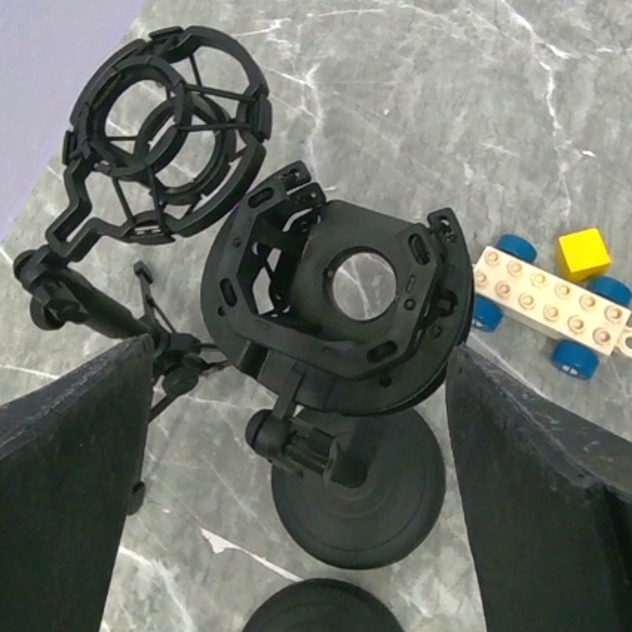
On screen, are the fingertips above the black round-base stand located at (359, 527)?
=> Yes.
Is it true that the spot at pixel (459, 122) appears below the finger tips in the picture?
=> No.
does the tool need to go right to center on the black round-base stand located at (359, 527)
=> Yes.
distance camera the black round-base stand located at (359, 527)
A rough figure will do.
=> 15 inches.
